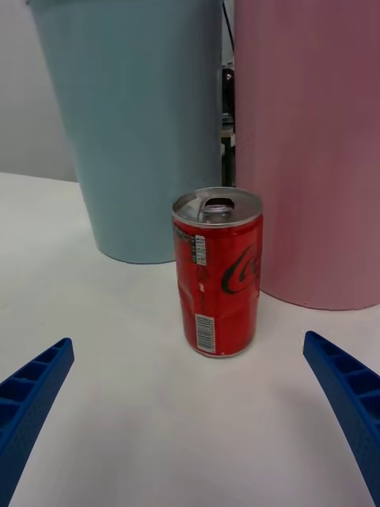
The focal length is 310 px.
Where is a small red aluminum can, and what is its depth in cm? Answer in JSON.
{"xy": [218, 271], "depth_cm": 17.0}
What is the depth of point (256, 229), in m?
0.17
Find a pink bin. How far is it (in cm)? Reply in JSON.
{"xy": [313, 143], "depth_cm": 18.2}
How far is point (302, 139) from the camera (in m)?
0.18
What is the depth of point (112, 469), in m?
0.16
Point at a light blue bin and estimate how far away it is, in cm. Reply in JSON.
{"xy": [134, 120], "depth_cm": 23.9}
